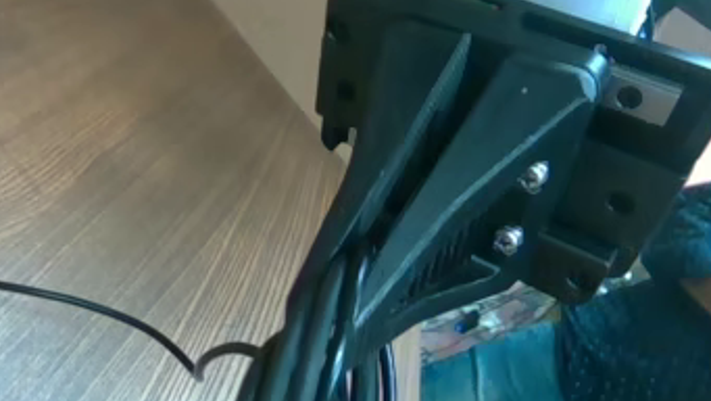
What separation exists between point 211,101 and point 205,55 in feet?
0.249

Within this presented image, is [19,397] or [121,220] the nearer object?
[19,397]

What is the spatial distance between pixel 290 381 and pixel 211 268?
42.1 cm

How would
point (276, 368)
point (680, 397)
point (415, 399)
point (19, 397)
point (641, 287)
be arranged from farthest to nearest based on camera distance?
point (641, 287)
point (680, 397)
point (415, 399)
point (19, 397)
point (276, 368)

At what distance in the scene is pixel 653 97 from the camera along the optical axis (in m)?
0.167

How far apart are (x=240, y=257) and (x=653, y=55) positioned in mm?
433

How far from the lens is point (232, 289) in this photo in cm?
52.5

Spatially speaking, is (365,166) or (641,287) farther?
(641,287)

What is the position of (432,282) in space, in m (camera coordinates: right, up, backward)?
(0.017, -0.019, -0.159)

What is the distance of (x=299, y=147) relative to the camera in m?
0.793

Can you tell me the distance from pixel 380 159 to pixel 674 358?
3.827 feet

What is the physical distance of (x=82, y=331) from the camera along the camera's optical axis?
1.228 ft

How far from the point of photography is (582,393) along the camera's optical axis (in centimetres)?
122.0

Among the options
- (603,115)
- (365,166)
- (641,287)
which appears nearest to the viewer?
(365,166)

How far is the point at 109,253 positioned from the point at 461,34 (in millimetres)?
331

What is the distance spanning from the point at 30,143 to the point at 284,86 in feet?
1.530

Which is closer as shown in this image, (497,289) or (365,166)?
(365,166)

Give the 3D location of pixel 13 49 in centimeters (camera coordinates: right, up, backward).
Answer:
(-24.2, 10.7, -45.4)

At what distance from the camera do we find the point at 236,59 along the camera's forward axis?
78.1 cm

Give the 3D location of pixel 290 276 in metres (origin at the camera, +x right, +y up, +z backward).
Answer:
(-0.061, -0.070, -0.617)

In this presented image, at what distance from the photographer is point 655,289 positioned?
122.0 cm

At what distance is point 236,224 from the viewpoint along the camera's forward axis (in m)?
0.584

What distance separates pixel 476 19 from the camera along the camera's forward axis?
169 millimetres
